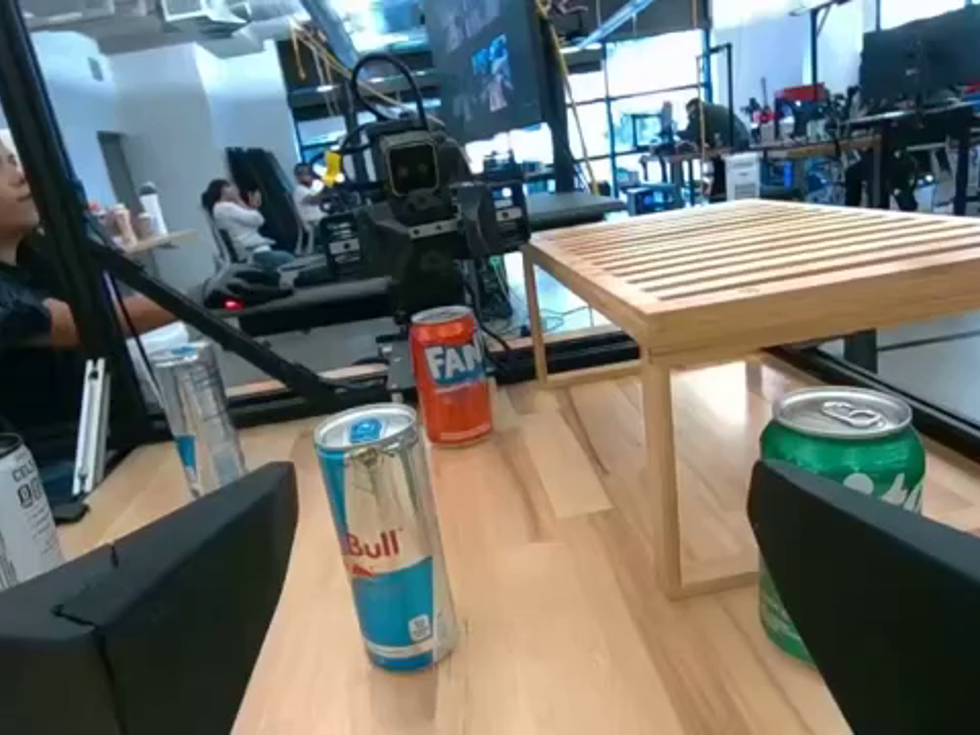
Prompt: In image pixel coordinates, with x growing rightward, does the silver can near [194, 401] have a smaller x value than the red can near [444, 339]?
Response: yes

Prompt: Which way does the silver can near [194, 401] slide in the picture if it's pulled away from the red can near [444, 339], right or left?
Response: left

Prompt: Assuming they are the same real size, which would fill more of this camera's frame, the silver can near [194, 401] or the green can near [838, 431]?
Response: the green can

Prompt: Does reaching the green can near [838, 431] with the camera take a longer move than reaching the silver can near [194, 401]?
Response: no

